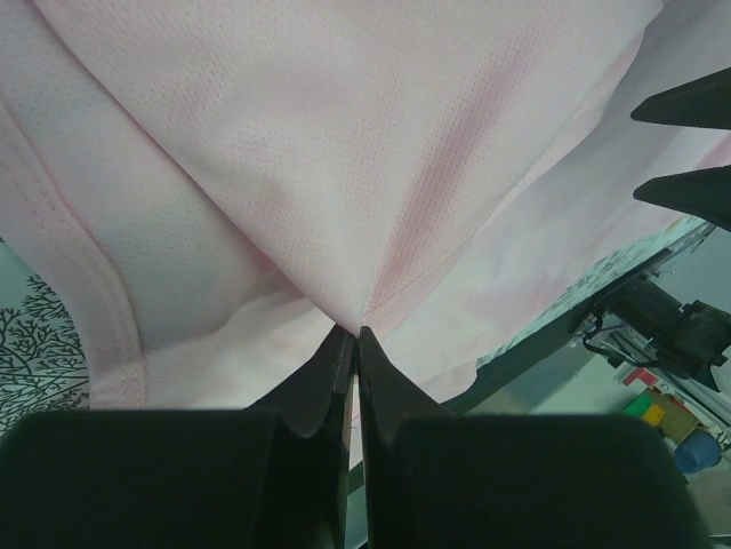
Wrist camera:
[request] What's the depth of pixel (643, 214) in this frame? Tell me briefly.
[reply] The range from the camera to pixel (643, 214) is 38.8 cm.
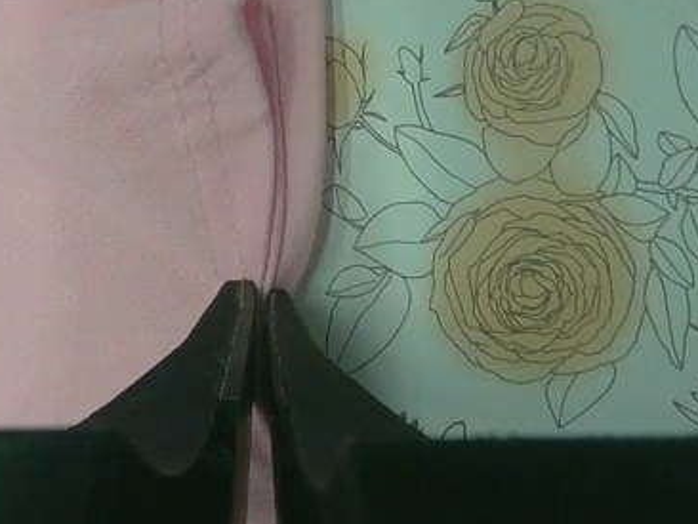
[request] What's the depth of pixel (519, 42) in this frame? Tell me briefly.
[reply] The range from the camera to pixel (519, 42) is 14.6 cm.
